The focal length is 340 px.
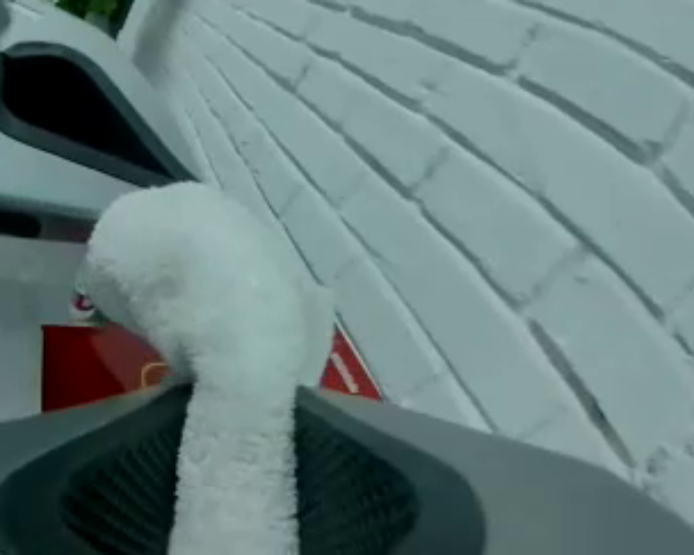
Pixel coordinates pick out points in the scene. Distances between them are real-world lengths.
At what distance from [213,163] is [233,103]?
0.111 m

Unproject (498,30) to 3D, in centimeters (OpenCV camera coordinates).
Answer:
(13.8, -19.5, 24.5)

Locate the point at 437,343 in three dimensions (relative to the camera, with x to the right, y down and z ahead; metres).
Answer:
(0.070, 0.051, 0.277)

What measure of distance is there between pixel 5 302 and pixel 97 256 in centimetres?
80.8

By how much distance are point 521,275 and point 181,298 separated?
0.733 ft

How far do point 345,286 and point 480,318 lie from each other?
0.422 feet

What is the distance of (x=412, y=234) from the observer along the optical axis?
0.298 m

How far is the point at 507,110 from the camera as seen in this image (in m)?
0.246

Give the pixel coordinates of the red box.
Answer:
(110, 359)

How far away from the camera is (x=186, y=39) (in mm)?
743

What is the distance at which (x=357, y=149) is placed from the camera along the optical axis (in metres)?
0.341

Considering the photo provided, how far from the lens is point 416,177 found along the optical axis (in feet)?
0.977

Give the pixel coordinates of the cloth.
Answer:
(227, 380)

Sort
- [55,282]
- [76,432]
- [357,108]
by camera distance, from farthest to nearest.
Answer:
[55,282]
[357,108]
[76,432]

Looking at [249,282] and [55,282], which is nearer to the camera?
[249,282]

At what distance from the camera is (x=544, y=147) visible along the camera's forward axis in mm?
231

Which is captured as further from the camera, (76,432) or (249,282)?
(249,282)

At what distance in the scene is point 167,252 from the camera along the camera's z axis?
0.095 meters

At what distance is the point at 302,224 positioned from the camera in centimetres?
38.5
